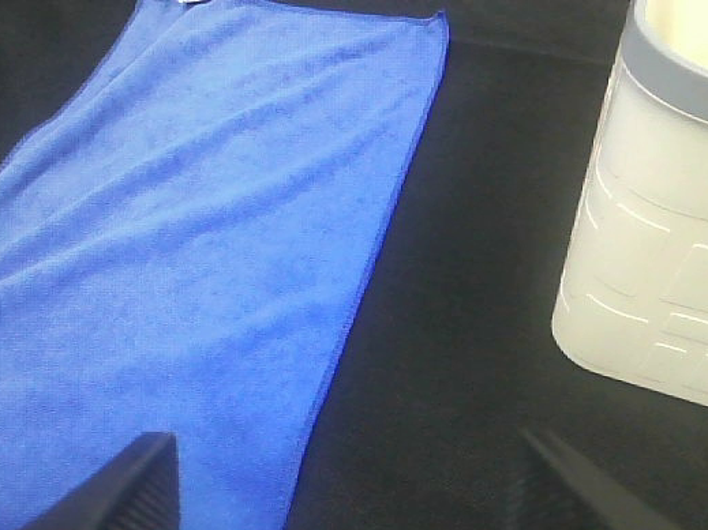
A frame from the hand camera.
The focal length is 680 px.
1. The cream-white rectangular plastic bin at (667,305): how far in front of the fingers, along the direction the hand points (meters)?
0.220 meters
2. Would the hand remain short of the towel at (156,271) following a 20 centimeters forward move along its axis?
Yep
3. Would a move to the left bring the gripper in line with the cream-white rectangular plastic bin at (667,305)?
Nope
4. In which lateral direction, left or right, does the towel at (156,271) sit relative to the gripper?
Left
